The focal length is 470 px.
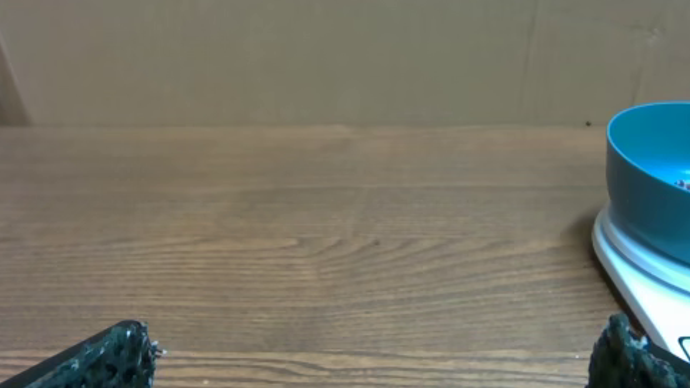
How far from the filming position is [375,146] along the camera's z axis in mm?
571

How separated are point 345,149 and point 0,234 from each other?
1.154 ft

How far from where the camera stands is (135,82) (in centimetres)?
63.1

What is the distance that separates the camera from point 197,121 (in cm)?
65.3

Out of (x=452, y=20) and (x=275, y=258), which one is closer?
(x=275, y=258)

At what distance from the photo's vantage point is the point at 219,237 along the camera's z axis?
1.396 ft

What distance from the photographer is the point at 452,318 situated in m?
0.325

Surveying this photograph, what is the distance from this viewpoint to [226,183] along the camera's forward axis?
0.510 metres

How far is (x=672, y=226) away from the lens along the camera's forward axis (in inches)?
11.01

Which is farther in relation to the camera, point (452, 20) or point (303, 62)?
point (303, 62)

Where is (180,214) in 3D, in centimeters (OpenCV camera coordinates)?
(-15.8, 2.0, 46.2)

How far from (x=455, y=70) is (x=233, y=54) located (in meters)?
0.282

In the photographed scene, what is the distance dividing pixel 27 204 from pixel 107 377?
49.9 centimetres

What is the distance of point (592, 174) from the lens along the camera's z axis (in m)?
0.480

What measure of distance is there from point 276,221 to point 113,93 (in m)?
0.356

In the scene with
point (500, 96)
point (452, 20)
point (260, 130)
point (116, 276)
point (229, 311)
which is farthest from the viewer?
point (260, 130)

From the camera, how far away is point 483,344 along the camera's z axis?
1.001 feet

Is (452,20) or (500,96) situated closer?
(452,20)

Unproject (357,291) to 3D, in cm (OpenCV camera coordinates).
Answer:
(1.1, 7.4, 35.6)

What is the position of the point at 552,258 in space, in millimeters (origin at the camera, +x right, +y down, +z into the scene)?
(171, 54, 371)

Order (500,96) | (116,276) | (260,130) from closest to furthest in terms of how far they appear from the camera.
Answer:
(116,276) < (500,96) < (260,130)

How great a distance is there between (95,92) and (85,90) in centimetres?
1.3
